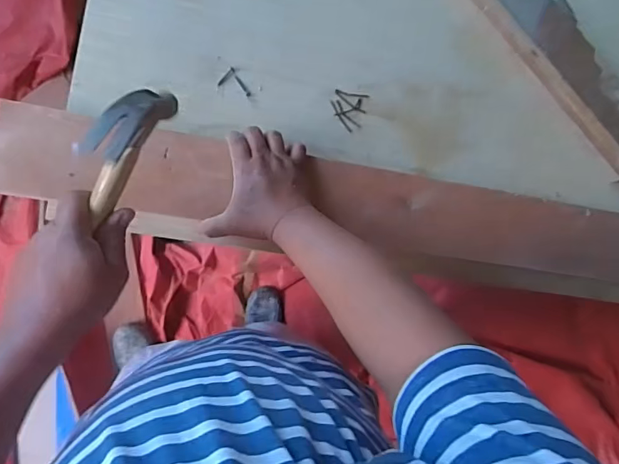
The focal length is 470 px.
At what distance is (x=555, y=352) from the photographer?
1.46 m

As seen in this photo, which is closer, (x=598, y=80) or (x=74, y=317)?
(x=74, y=317)

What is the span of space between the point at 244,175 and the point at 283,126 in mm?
123

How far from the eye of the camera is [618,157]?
2.343 feet

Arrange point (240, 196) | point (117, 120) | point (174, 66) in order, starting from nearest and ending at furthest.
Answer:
point (117, 120), point (240, 196), point (174, 66)

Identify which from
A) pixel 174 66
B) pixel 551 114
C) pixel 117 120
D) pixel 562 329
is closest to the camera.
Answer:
pixel 117 120

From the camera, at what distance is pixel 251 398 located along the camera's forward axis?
35.1 centimetres

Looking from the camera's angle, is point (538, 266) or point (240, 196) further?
point (538, 266)

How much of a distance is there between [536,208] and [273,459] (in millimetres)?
522

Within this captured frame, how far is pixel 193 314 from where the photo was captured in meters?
1.31

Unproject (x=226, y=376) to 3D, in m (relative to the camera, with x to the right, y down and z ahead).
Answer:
(-0.067, 0.116, 0.379)

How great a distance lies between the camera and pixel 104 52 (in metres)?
0.59

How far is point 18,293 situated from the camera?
379mm

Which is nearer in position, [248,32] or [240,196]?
[240,196]

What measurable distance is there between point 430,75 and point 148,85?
394 millimetres

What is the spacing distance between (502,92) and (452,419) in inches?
20.45

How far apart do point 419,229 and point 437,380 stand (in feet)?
1.03

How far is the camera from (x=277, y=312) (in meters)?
1.34

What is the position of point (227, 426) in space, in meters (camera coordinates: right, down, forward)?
(-0.056, 0.133, 0.322)

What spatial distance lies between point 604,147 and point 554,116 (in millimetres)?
109

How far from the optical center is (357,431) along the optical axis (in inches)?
14.83

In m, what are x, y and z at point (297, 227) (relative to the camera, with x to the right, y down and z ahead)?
(-0.013, -0.005, 0.509)

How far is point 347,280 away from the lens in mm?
450
